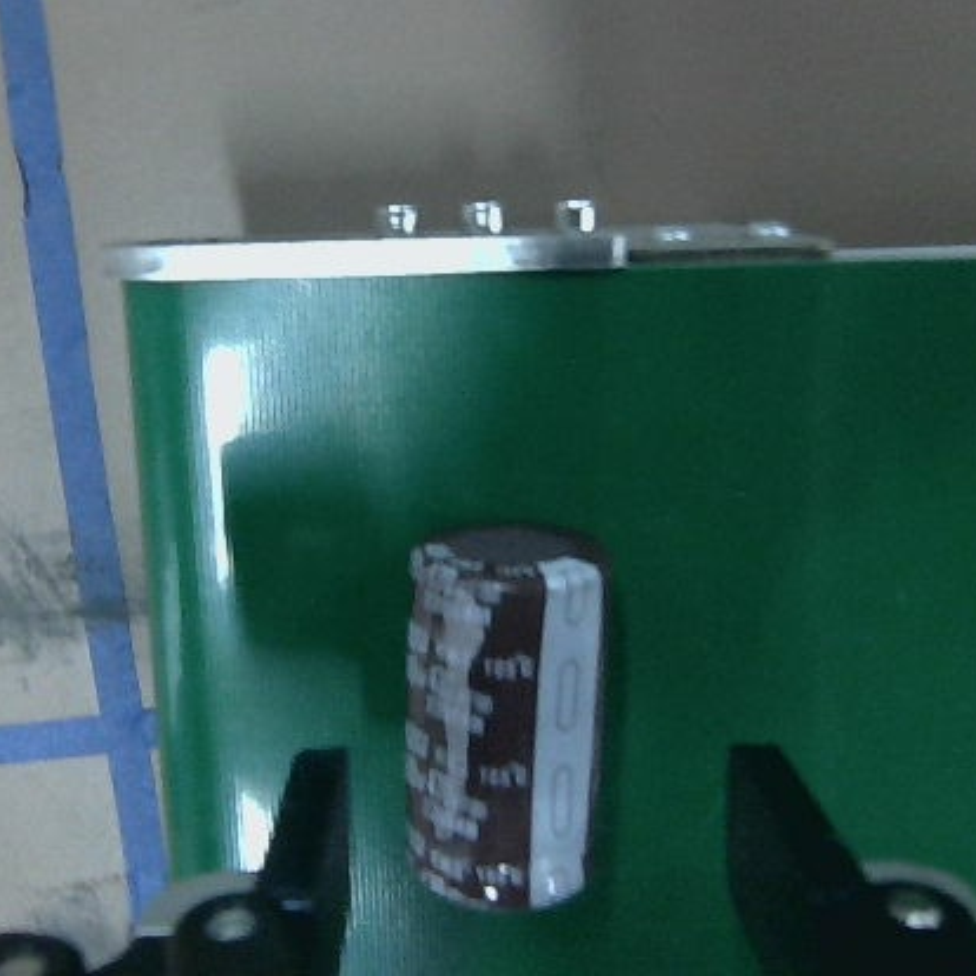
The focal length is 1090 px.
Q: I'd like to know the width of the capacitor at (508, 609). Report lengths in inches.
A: ~1.3 inches
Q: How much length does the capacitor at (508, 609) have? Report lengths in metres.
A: ~0.064 metres
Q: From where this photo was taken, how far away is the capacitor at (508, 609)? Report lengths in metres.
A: ~0.171 metres
